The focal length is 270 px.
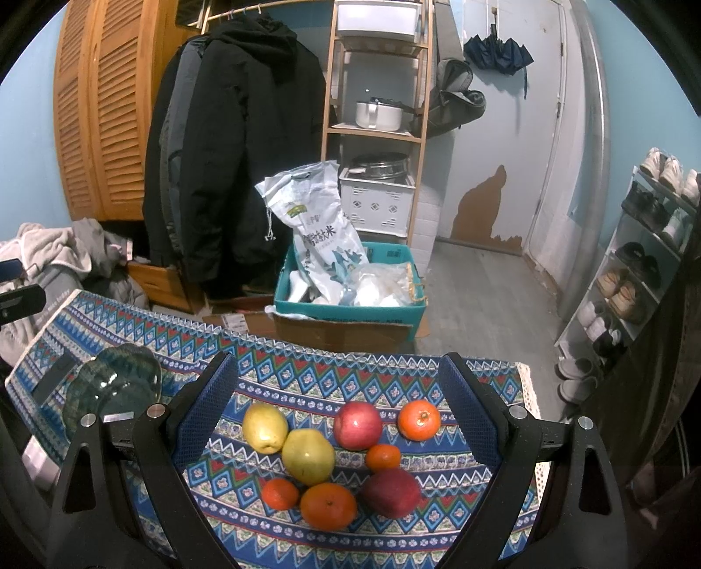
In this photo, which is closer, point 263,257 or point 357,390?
point 357,390

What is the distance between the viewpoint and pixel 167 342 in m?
0.45

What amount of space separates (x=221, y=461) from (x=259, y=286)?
76.0cm

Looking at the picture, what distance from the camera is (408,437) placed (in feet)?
1.09

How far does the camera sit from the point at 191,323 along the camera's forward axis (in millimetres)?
489

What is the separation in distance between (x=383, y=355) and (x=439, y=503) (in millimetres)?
271

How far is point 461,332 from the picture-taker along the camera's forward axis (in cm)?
103.6

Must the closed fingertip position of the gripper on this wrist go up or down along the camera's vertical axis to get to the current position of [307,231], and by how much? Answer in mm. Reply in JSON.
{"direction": "up", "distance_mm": 157}

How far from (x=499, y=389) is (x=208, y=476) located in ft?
1.60

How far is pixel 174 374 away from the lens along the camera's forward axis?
402mm

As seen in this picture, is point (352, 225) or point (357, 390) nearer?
point (357, 390)

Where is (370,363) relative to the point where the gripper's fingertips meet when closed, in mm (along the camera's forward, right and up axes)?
(311, 52, -98)

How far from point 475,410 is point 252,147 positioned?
68.7 cm

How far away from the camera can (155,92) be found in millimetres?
507

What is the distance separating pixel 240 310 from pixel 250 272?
162mm

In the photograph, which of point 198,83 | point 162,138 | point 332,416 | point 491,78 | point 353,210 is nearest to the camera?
point 332,416

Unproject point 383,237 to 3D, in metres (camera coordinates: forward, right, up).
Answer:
(0.838, 0.140, 0.144)

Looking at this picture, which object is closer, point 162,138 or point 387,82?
point 162,138

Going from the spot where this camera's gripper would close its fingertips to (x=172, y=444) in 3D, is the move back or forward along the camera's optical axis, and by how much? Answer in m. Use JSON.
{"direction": "back", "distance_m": 0.071}

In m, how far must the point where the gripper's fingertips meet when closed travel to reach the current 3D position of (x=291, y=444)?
0.24

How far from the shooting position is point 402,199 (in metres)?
0.75

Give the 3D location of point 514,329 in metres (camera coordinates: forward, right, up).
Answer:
(1.052, 0.814, -0.215)

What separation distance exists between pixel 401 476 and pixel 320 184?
647mm

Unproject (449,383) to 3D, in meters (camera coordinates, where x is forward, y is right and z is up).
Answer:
(0.099, 0.045, -0.041)

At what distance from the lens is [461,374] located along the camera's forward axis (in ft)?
0.30

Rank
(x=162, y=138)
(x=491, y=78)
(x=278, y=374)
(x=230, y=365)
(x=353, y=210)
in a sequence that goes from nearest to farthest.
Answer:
(x=230, y=365), (x=278, y=374), (x=162, y=138), (x=353, y=210), (x=491, y=78)

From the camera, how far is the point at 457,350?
3.145 feet
